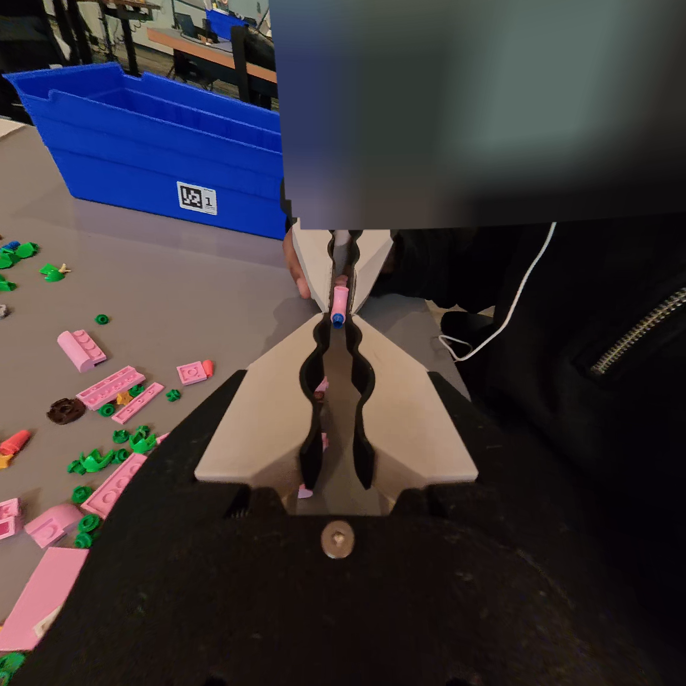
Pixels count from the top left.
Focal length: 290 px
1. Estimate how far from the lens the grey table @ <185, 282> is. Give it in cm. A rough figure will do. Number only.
28
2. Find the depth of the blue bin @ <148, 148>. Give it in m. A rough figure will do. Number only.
0.29
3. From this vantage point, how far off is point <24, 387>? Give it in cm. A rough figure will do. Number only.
18
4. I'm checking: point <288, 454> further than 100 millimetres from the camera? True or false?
False
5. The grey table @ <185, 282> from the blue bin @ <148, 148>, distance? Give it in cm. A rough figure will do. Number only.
14
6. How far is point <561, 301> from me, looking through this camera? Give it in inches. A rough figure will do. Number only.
8
